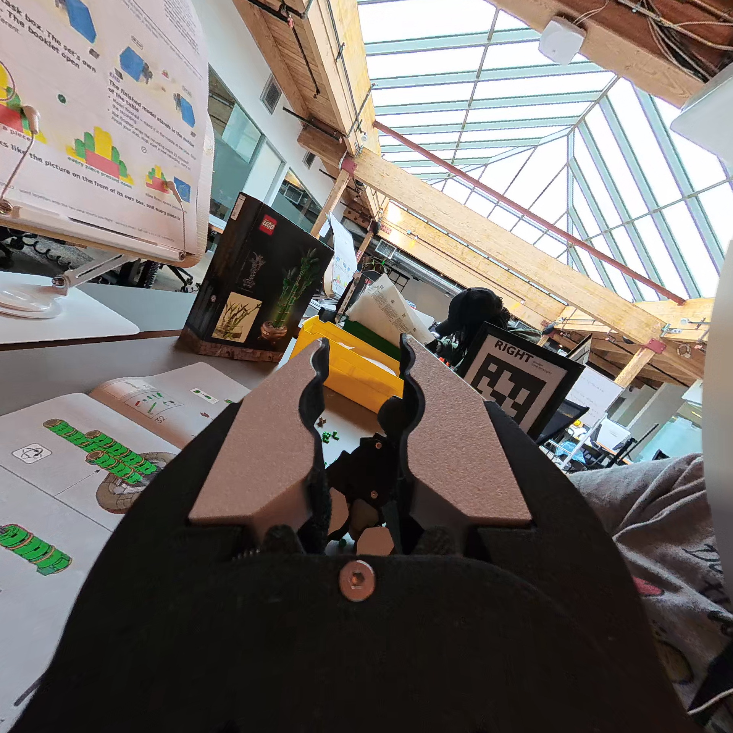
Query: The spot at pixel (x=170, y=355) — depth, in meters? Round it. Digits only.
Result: 0.46
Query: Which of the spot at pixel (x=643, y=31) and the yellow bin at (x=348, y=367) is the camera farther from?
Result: spot at pixel (x=643, y=31)
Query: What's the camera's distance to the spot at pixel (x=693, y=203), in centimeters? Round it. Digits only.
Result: 483
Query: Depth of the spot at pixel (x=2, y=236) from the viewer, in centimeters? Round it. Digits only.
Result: 171
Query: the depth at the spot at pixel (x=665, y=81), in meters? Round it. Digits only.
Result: 1.85
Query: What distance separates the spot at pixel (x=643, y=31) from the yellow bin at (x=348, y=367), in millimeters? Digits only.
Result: 2724
